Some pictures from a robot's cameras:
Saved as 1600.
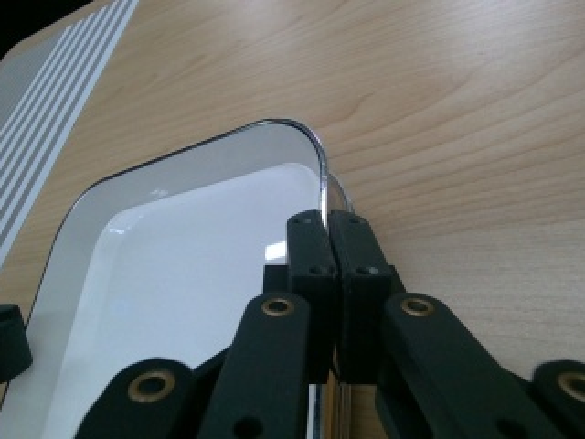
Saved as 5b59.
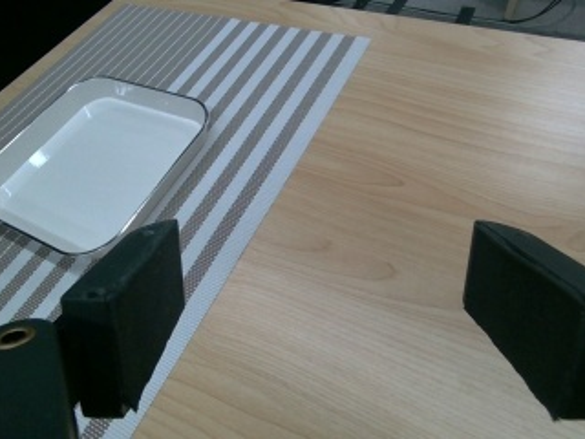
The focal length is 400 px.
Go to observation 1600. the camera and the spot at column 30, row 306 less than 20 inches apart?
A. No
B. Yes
B. Yes

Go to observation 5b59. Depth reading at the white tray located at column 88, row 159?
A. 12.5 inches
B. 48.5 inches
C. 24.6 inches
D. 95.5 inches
A. 12.5 inches

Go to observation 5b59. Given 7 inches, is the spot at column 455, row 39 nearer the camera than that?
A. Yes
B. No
B. No

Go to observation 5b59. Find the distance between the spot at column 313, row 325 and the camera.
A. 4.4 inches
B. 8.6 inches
B. 8.6 inches

